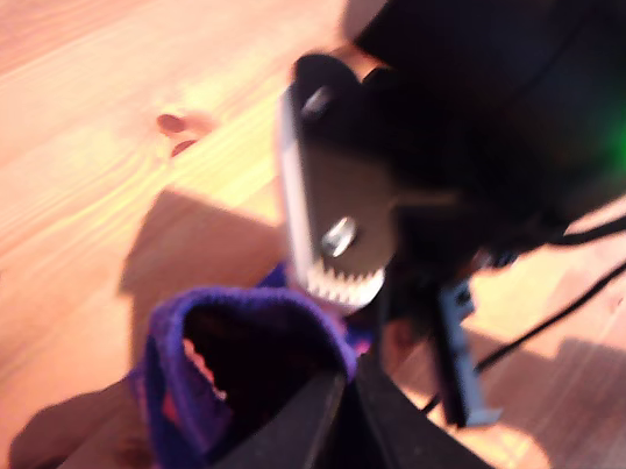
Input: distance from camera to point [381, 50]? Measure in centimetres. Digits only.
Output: 13.8
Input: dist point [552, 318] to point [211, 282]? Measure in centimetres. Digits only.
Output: 23.5
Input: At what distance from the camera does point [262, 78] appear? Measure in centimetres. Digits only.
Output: 36.3
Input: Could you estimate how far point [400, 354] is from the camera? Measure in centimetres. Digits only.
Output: 32.0
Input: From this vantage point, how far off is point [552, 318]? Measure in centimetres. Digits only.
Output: 36.1
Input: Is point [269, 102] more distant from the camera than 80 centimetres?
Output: No.
